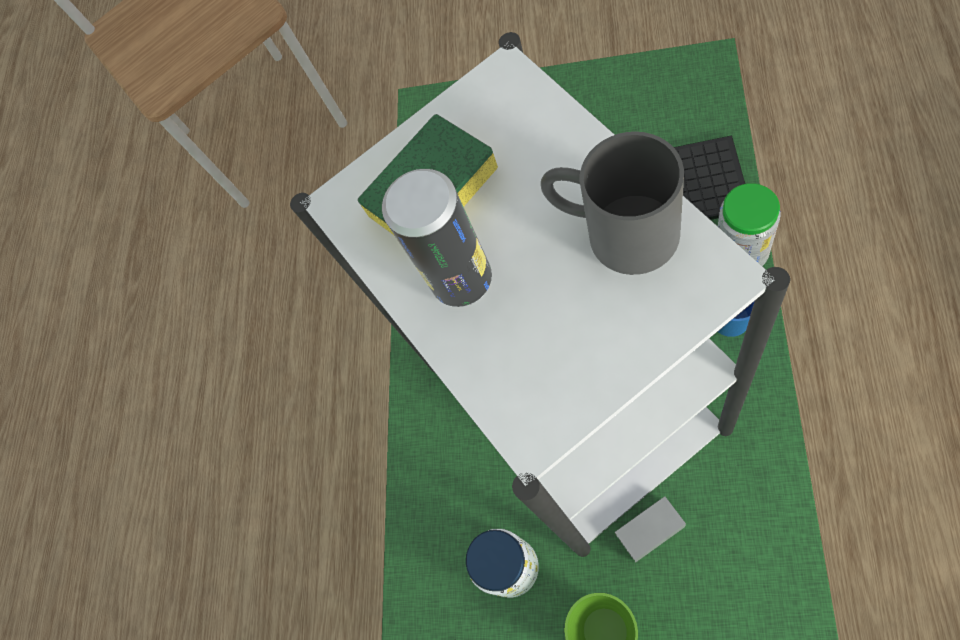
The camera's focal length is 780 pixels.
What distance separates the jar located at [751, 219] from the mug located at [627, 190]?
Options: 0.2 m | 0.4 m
0.4 m

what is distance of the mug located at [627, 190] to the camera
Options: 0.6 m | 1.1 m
0.6 m

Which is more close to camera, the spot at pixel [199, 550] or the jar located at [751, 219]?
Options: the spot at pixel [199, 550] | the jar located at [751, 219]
the jar located at [751, 219]

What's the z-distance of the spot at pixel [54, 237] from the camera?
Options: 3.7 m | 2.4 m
2.4 m

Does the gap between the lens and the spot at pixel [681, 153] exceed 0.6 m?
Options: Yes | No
Yes

